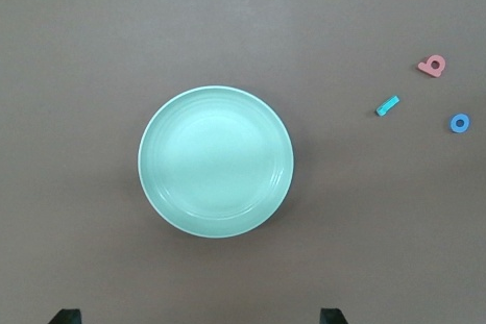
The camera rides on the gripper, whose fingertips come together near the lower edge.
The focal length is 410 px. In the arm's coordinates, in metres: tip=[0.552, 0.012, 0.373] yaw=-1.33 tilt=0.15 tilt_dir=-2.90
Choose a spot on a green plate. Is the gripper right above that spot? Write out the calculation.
Green plate: pixel (216, 156)
Going straight down, the gripper lands at: (219, 146)
Gap right in the picture ≈ -0.004 m
Gap up in the picture ≈ -0.013 m
Picture right, in the arm's axes = (cos(yaw), sin(yaw)) = (cos(-1.33), sin(-1.33)) = (0.238, -0.971)
Picture up, in the arm's axes = (-sin(yaw), cos(yaw)) = (0.971, 0.238)
Move = gap right × picture right + gap up × picture up = -0.004 × (0.238, -0.971) + (-0.013) × (0.971, 0.238) = (-0.014, 0.001) m
Target = tip + move = (0.552, 0.012) + (-0.014, 0.001) = (0.538, 0.013) m
Distance to move = √((-0.014)² + 0.001²) = 0.014 m
Lined up (within 0.02 m)? 0.014 < 0.02, so yes
